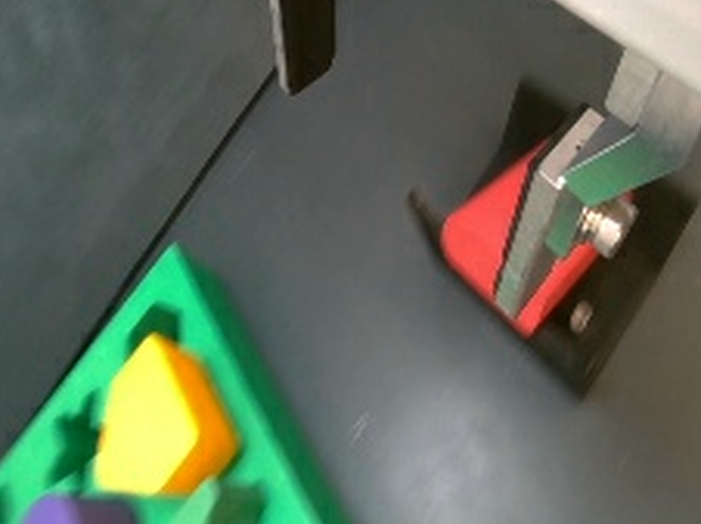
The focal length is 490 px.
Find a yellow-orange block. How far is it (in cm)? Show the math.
Pixel: (169, 429)
Endpoints: (107, 415), (224, 415)
Span in the image = 224 − 107 = 117 px
Physical span ≈ 6.6 cm
Distance = focal length × physical span ÷ span in the image = 490 × 6.6 ÷ 117 = 27.6 cm
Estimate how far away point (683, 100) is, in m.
0.086
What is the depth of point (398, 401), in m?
0.329
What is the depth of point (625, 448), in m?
0.278
